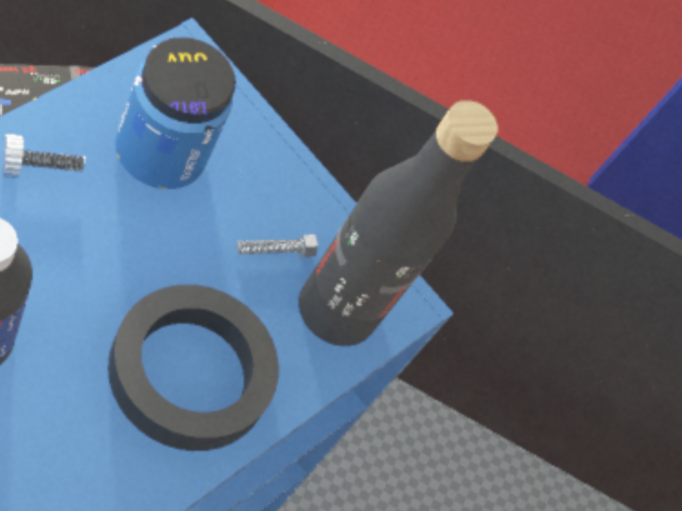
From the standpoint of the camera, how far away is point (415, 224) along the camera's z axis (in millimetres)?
831

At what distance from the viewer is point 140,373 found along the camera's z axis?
0.865m

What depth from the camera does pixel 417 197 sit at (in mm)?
820

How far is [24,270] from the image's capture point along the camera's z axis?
2.604 feet

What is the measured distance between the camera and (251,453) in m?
0.890

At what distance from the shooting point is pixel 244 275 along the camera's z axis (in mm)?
957
